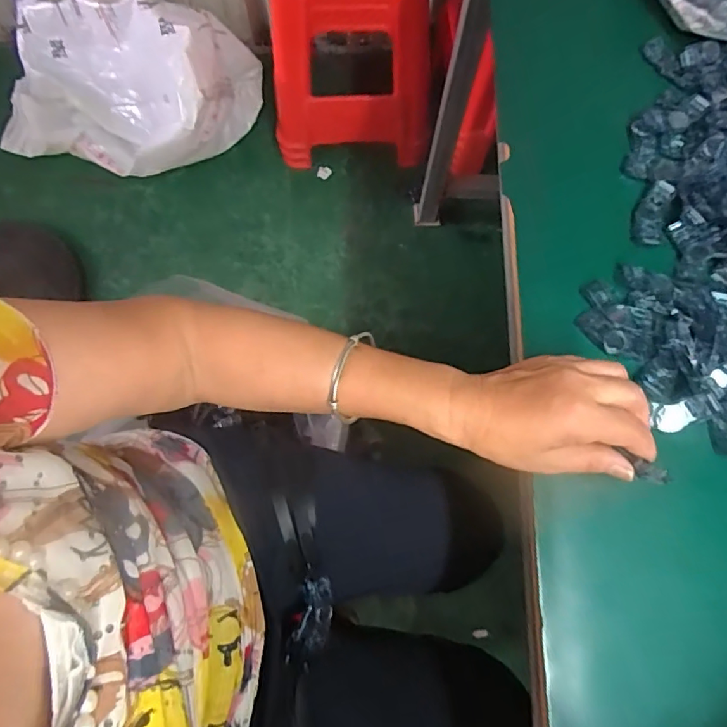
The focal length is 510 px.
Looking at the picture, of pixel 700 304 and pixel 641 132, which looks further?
pixel 641 132

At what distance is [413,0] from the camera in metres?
0.875

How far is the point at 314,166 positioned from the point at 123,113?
1.682 ft

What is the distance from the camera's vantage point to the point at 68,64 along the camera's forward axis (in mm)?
1253

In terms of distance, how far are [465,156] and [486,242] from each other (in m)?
0.209

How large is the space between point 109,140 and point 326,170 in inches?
22.68

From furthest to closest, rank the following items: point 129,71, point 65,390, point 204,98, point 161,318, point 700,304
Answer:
point 129,71, point 204,98, point 700,304, point 161,318, point 65,390

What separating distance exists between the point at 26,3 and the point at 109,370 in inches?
58.92

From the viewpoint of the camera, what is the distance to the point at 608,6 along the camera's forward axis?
0.687 metres

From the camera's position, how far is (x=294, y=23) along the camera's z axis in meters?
0.903

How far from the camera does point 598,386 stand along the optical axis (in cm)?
31.6

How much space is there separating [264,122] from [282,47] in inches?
12.88

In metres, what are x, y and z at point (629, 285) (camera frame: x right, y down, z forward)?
(0.209, -0.062, 0.402)

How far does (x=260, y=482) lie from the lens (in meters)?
0.501

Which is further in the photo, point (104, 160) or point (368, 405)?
point (104, 160)

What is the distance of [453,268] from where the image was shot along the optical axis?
1.231 m

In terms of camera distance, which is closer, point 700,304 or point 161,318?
point 161,318

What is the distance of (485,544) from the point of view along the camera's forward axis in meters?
0.534

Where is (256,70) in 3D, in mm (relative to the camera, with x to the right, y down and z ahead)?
(-279, -764, 1277)

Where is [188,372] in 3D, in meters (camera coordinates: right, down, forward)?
(-0.117, 0.006, 0.336)

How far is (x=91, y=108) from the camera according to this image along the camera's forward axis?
1.282 m

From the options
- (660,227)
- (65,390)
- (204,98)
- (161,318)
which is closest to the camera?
(65,390)

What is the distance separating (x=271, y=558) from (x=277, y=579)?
0.019 m
